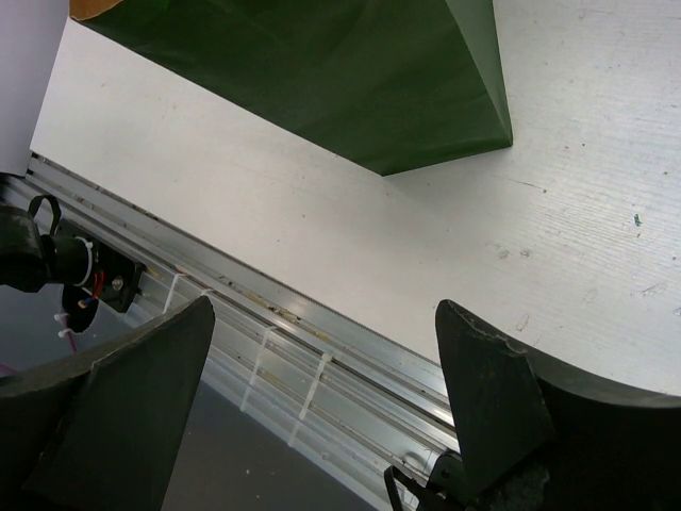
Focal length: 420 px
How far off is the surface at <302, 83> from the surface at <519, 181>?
approx. 19.9 cm

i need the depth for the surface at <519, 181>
approx. 31.6 cm

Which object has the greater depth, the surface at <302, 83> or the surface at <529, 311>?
the surface at <529, 311>

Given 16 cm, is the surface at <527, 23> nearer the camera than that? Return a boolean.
false

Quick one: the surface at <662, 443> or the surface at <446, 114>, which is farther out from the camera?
the surface at <446, 114>

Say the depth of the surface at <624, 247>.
approx. 28.0 cm

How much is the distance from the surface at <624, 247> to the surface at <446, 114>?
approx. 15.4 cm

